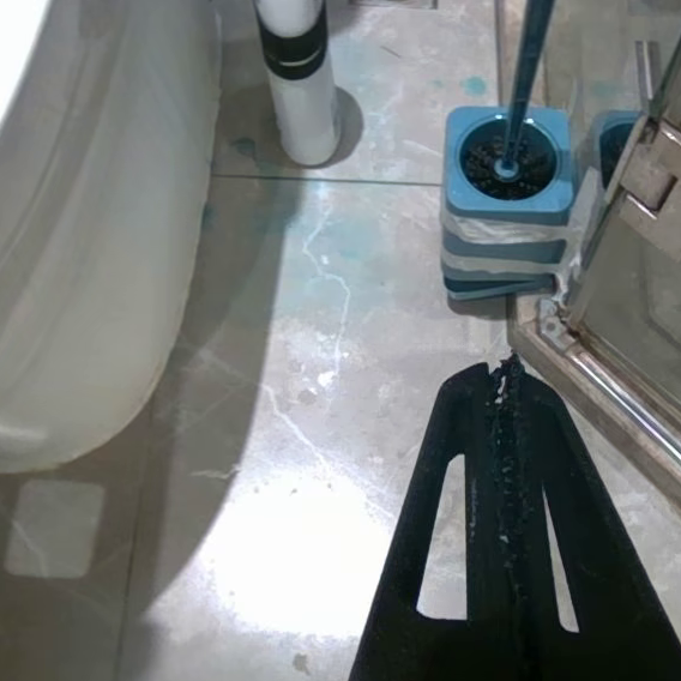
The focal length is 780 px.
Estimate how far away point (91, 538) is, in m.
0.668
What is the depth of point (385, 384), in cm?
70.9
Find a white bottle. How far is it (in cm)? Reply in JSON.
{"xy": [313, 103], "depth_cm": 69.8}
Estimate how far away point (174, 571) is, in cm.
66.0
